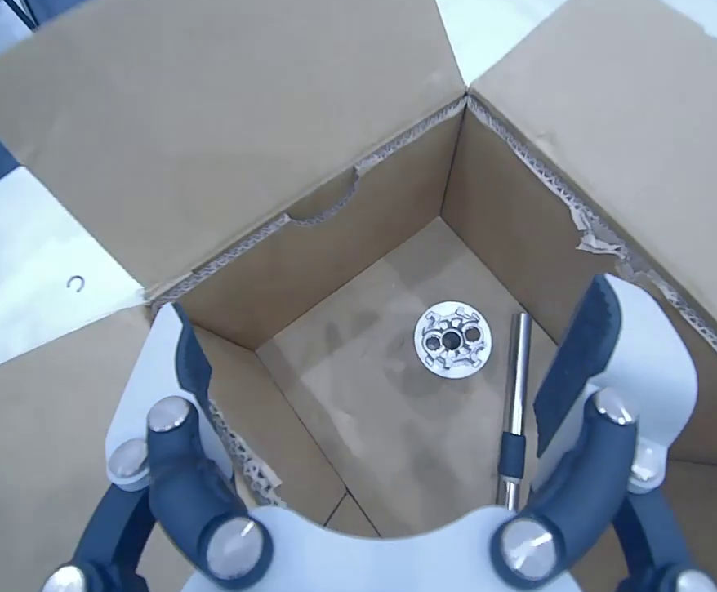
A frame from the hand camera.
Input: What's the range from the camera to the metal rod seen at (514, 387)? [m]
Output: 0.324 m
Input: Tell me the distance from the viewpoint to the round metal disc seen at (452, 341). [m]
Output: 0.290 m
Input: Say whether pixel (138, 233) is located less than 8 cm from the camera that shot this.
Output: No
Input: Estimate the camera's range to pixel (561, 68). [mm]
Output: 213 mm
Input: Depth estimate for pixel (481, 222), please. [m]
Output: 0.313 m
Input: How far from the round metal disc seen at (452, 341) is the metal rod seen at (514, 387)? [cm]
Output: 8.1 cm
